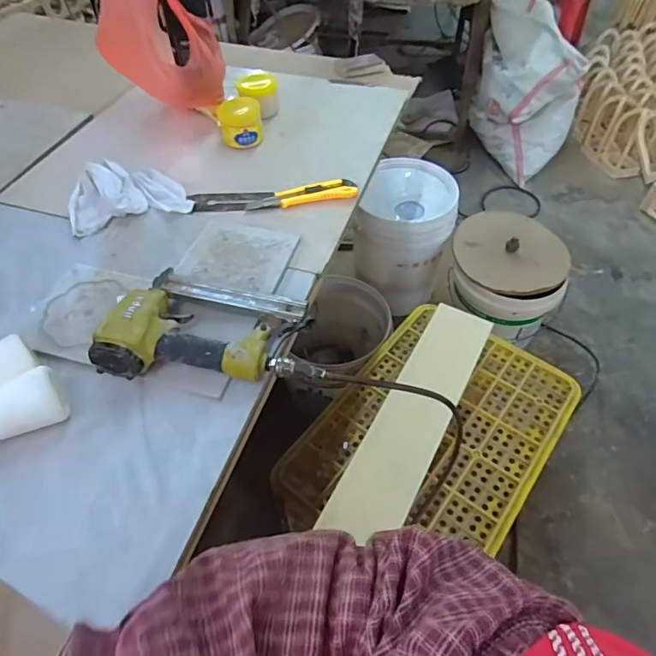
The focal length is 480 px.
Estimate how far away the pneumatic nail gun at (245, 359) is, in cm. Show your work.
Endpoints: (88, 356), (309, 318)
Actual size ≈ 28.0 cm
Size in the image = √((309 - 88)² + (356 - 318)²) = 224 px
Depth = focal length · actual size / size in the image = 480 · 28.0 / 224 = 60.0 cm
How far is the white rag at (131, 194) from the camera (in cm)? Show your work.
Endpoints: (71, 228), (193, 200)
Actual size ≈ 20.6 cm
Size in the image = √((193 - 71)² + (228 - 200)²) = 125 px
Depth = focal length · actual size / size in the image = 480 · 20.6 / 125 = 79.1 cm
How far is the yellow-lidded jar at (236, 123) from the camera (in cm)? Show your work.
Endpoints: (239, 96), (239, 149)
Actual size ≈ 10.1 cm
Size in the image = 149 - 96 = 53 px
Depth = focal length · actual size / size in the image = 480 · 10.1 / 53 = 91.5 cm
